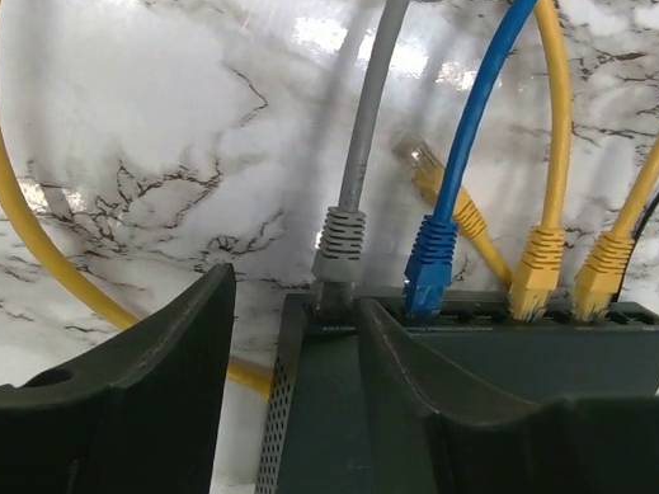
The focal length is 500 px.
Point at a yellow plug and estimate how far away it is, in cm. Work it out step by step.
Position in the image: (598, 278)
Opposite edges: (578, 319), (620, 236)
Size in pixels = √((620 − 578)² + (319 − 236)²) = 93 px
Actual size ≈ 3.4 cm
Depth = focal length × actual size ÷ size in pixels = 500 × 3.4 ÷ 93 = 18.3 cm
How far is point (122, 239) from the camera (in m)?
0.157
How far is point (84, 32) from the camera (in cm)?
13.4
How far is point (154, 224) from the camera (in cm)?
15.8
